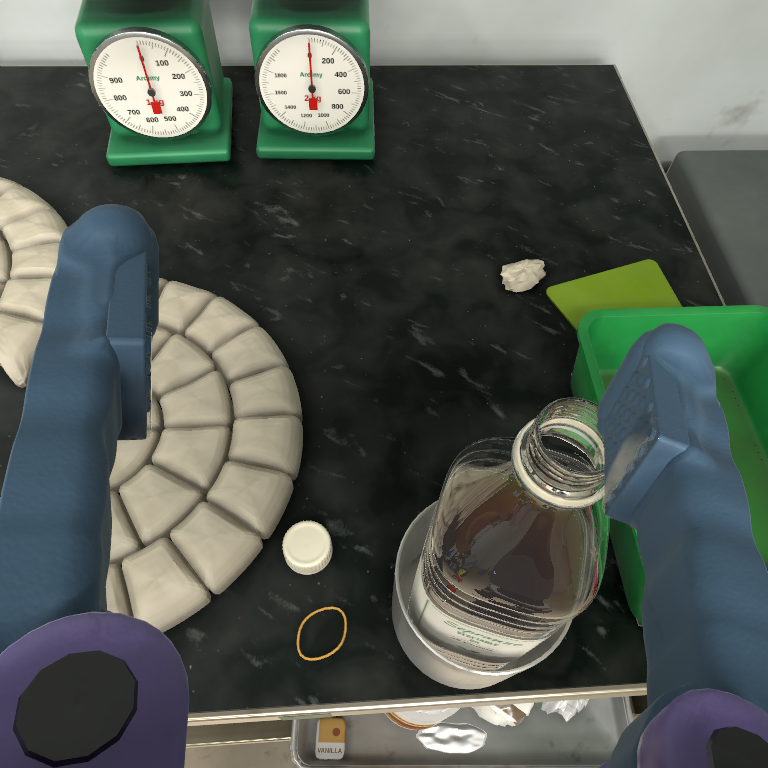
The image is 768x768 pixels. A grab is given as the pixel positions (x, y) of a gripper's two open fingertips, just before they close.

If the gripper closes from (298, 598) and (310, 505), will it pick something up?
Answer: Yes

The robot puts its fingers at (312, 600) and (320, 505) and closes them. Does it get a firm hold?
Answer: Yes

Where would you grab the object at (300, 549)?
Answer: [[270, 561], [345, 540]]

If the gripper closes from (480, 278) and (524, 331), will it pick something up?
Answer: No

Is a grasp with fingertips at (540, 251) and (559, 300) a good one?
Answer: No

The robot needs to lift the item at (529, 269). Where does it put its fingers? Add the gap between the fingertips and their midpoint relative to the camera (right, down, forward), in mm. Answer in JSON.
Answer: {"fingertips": [[500, 254], [542, 305]], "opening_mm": 75, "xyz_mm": [137, -105, 612]}

